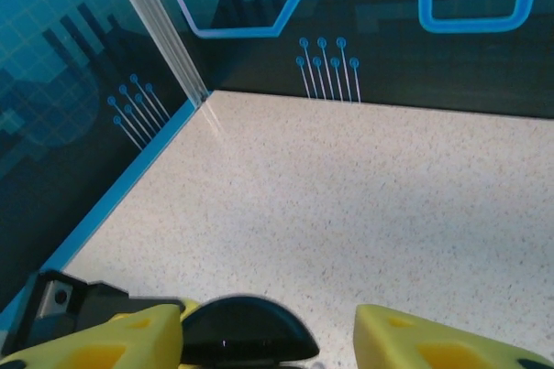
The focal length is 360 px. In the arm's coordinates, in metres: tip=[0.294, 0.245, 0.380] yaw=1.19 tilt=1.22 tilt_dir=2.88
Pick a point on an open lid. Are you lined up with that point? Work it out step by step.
Open lid: pixel (247, 329)
Spot straight below the gripper: (281, 339)
Offset right in the picture ~ -0.009 m
Offset up in the picture ~ 0.004 m
Picture right, in the arm's axes = (cos(yaw), sin(yaw)) = (cos(1.19), sin(1.19)) = (0.372, 0.928)
Picture up, in the arm's axes = (-sin(yaw), cos(yaw)) = (-0.928, 0.372)
Move = offset right * picture right + offset up * picture up = -0.009 * (0.372, 0.928) + 0.004 * (-0.928, 0.372) = (-0.007, -0.007) m
Goal = tip + move = (0.294, 0.245) + (-0.007, -0.007) = (0.287, 0.238) m
Distance to move = sqrt((-0.007)**2 + (-0.007)**2) = 0.010 m
Lined up (within 0.02 m)? 0.010 < 0.02, so yes
